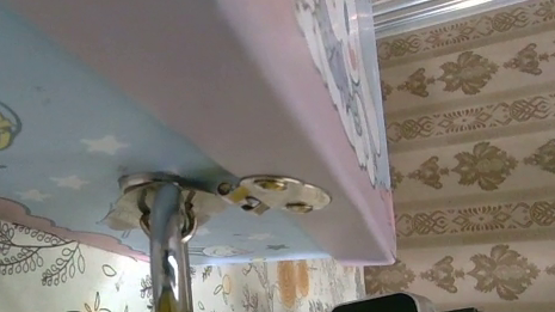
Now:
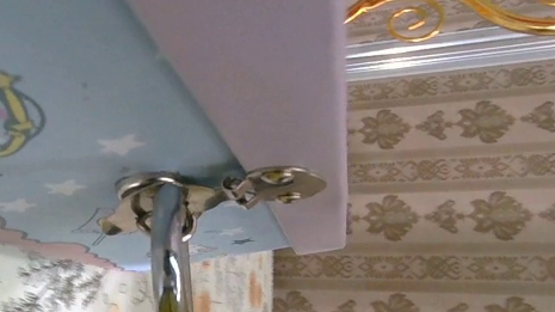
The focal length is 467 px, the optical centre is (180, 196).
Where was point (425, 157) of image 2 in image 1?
[518, 96]
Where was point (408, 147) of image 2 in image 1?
[497, 89]
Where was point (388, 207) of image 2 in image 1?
[480, 155]
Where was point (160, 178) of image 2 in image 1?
moved
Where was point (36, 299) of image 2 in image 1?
hidden
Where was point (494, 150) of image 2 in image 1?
out of view
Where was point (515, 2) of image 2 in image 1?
out of view
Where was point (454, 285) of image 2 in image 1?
out of view
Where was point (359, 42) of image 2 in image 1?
out of view
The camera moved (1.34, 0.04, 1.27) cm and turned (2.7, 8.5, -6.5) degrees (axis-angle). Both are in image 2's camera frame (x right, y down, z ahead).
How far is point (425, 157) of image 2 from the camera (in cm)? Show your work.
Same point in image 1: (518, 96)
Lens distortion: small
With the camera's turn undone = (518, 96) rotated by (-2.7, -8.5, 6.5) degrees = (427, 158)
Shift in x = 427 - 425 = 2 px, too small to triangulate
Estimated depth ≈ 67.0 cm
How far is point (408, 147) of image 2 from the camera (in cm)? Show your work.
Same point in image 1: (497, 89)
Lens distortion: small
With the camera's turn undone = (497, 89) rotated by (-2.7, -8.5, 6.5) degrees = (410, 149)
Shift in x = 410 - 408 = 2 px, too small to triangulate
Estimated depth ≈ 68.2 cm
